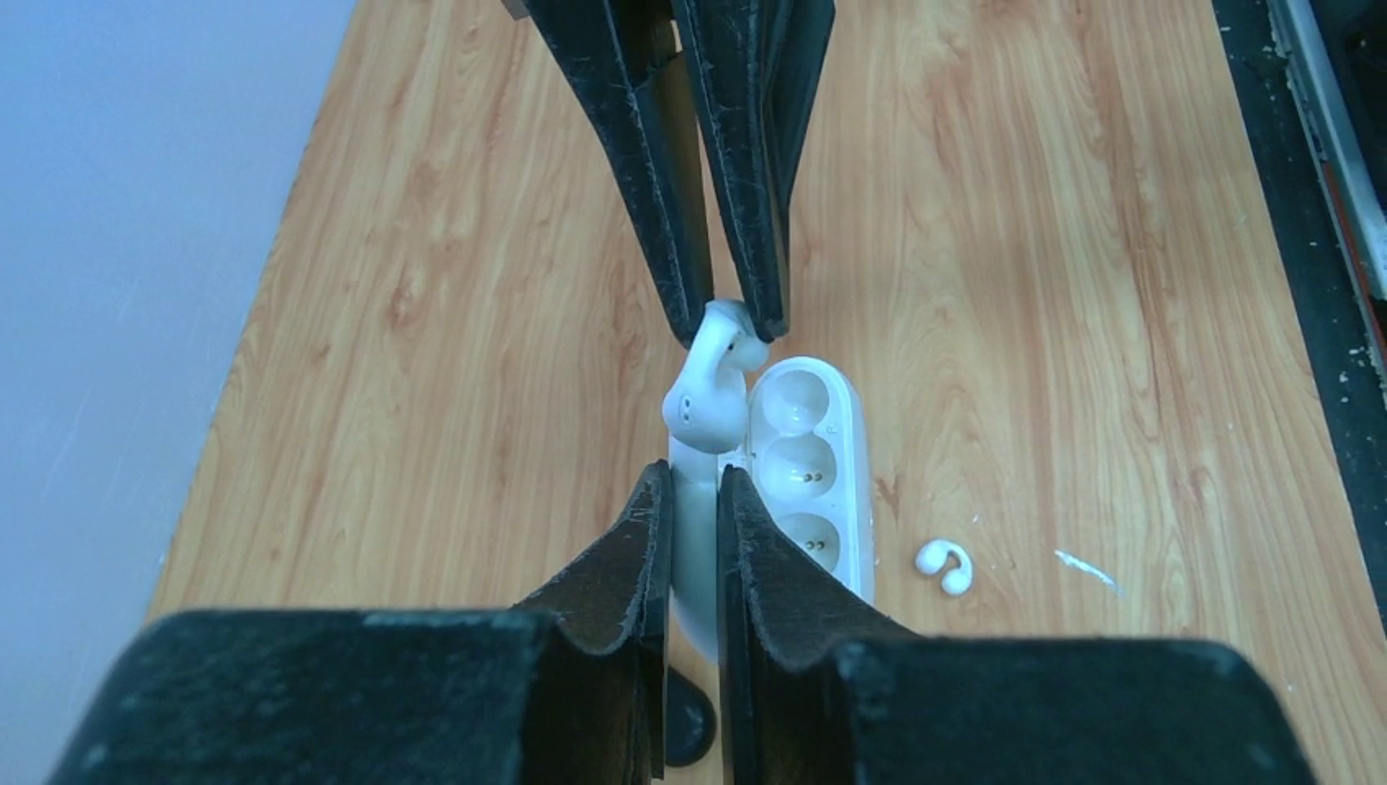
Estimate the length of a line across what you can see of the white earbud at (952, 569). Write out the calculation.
True span ≈ 2.8 cm
Endpoints: (924, 545), (970, 584)
Span in pixels = sqrt((970 - 924)^2 + (584 - 545)^2) = 60 px
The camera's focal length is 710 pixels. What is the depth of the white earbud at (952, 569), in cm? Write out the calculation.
Depth = focal length * true span / span in pixels = 710 * 2.8 / 60 = 33.1 cm
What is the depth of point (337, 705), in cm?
3.2
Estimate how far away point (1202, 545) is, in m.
0.329
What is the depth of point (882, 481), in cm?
38.1
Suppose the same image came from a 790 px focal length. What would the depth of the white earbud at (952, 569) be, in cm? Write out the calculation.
Depth = focal length * true span / span in pixels = 790 * 2.8 / 60 = 36.9 cm
